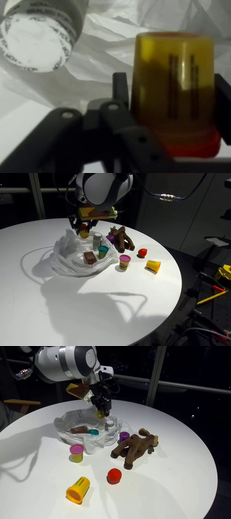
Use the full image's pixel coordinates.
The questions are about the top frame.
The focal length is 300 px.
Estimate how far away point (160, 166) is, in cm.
8.5
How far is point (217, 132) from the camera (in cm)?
14.7
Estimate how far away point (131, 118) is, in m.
0.117
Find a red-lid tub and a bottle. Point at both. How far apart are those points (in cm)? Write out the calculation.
Red-lid tub: at (172, 81), depth: about 14.5 cm
Bottle: at (49, 8), depth: about 15.3 cm
Difference across the image: about 7.1 cm
Depth difference = 15.3 - 14.5 = 0.8 cm
Distance = sqrt(difference across the image^2 + depth difference^2) = sqrt(7.1^2 + 0.8^2) = 7.1 cm
